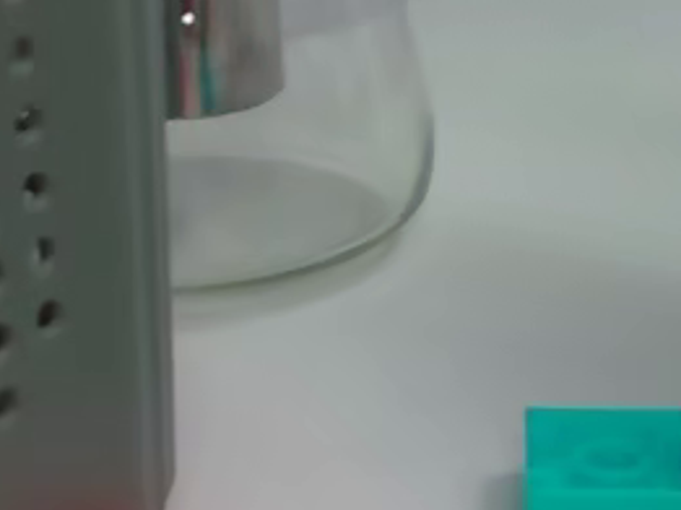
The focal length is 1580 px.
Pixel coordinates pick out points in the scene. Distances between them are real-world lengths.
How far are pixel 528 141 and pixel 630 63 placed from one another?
102 millimetres

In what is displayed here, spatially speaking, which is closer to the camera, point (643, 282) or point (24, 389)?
point (24, 389)

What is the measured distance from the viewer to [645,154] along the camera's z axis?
1.599 ft

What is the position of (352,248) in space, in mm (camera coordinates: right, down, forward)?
(3, -2, 412)

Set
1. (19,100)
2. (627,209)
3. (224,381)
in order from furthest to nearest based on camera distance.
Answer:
(627,209)
(224,381)
(19,100)

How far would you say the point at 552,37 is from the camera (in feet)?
2.07

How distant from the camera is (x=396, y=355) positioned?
0.36 m

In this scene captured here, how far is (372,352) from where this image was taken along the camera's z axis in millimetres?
366

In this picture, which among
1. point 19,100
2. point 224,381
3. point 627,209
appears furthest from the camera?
point 627,209

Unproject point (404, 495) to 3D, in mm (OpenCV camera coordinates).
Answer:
(12, 46, 306)

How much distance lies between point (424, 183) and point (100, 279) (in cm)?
19.1

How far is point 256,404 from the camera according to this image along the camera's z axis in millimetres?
345

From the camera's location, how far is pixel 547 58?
1.974ft

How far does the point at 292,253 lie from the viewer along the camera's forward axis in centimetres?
40.9

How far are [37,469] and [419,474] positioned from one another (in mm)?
90

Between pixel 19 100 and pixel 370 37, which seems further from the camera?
pixel 370 37

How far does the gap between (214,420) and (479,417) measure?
56mm

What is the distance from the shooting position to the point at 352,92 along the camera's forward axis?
399 mm

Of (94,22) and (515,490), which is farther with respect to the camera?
(515,490)

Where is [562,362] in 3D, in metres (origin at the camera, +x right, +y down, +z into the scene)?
(0.050, 0.024, 0.356)

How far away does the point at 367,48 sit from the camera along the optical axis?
15.71 inches

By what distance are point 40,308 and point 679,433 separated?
125 mm

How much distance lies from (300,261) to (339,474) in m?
0.10
